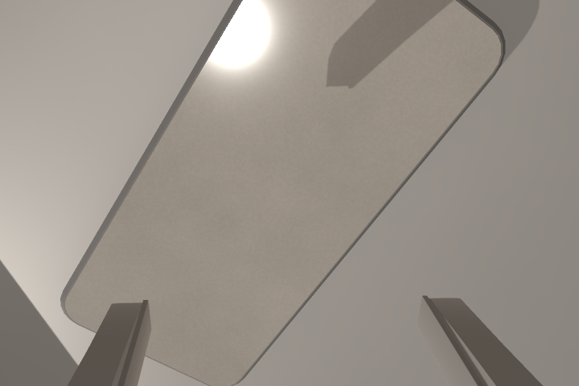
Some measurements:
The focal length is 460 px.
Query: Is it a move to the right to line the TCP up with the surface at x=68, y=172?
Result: no
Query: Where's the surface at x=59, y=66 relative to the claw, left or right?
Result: left
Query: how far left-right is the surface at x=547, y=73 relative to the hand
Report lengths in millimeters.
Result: 77 millimeters right
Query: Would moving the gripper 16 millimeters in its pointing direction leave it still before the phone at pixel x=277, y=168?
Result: yes
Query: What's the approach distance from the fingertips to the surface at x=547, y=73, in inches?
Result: 2 inches
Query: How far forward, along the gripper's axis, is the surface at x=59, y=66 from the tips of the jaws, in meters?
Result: 0.04 meters
